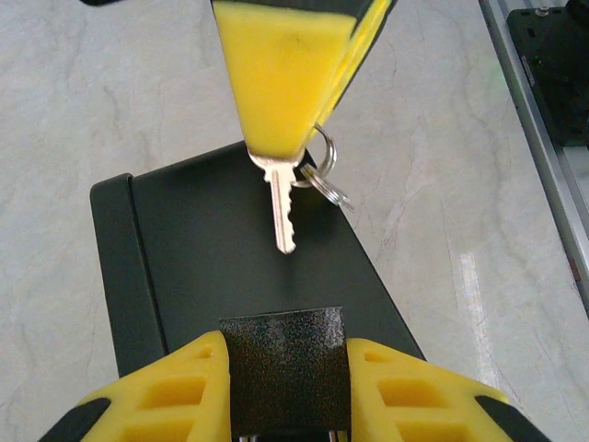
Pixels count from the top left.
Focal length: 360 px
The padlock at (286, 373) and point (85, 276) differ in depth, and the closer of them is the padlock at (286, 373).
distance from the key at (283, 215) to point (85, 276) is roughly 285 mm
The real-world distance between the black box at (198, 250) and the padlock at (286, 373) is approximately 55 mm.
